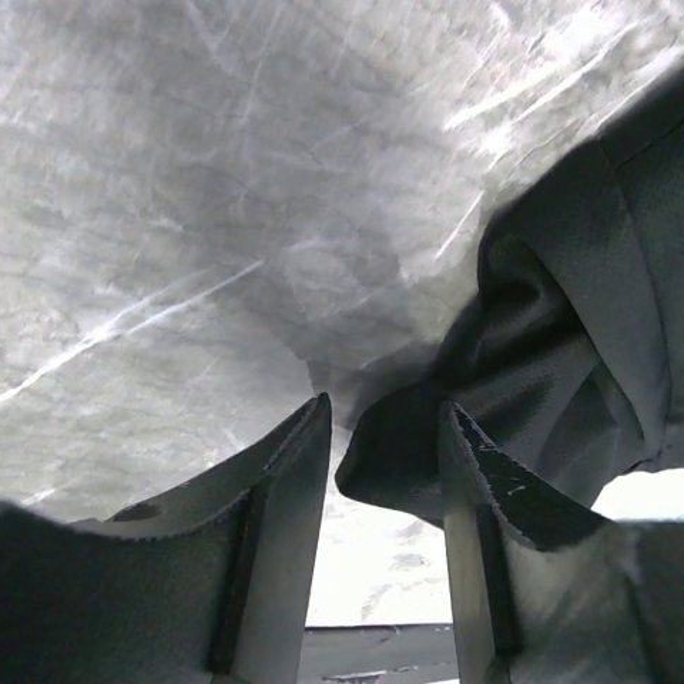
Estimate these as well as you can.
If you want to line up with the black fabric at column 666, row 317, is it a left or a right move?

right

What advance is still needed to bring the fingertips level with the black fabric at column 666, row 317 in inches? Digits only.

0.7

